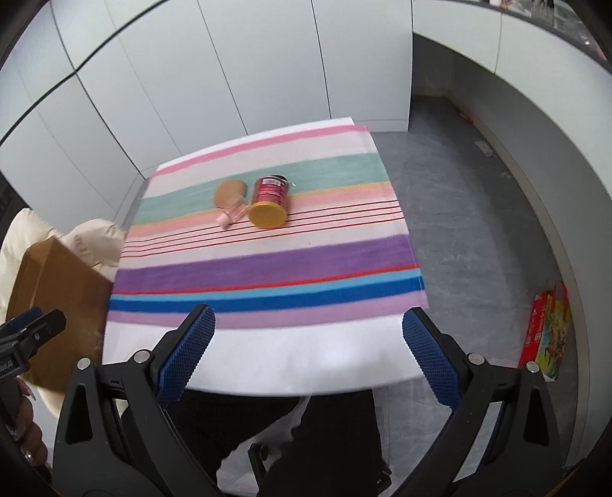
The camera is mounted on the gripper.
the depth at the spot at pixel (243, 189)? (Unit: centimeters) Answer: It's roughly 41.6 centimeters from the lens.
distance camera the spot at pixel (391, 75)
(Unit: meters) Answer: Approximately 0.888 meters.
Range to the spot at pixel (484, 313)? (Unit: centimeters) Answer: Roughly 61.7 centimeters.
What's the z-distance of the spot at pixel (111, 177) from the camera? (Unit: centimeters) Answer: The depth is 109.0 centimeters.
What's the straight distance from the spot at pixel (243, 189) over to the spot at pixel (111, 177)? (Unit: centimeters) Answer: Just about 136.2 centimeters.
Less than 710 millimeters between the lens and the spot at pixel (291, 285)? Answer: Yes.
